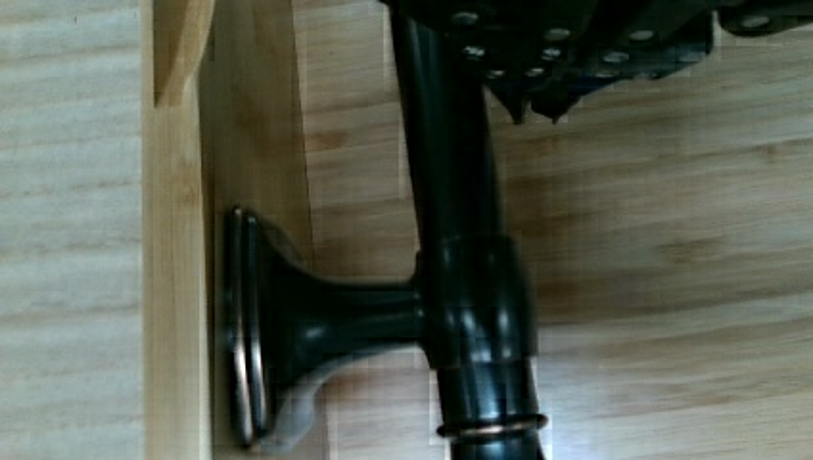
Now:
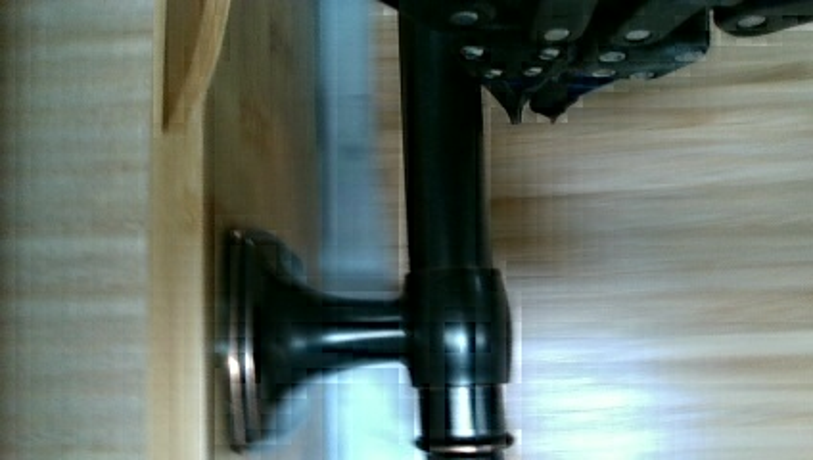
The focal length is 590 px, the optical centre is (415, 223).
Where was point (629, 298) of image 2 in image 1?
hidden
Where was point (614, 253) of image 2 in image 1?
hidden
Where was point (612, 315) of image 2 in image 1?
hidden
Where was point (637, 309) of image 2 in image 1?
hidden
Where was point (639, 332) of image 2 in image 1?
hidden
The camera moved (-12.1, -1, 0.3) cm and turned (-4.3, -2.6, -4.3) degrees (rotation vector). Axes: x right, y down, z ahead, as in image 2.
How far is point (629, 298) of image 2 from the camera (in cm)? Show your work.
Same point in image 1: hidden, so can't triangulate
Depth ≈ 20.7 cm
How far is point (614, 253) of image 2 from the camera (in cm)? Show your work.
Same point in image 1: hidden, so can't triangulate
Depth ≈ 20.9 cm
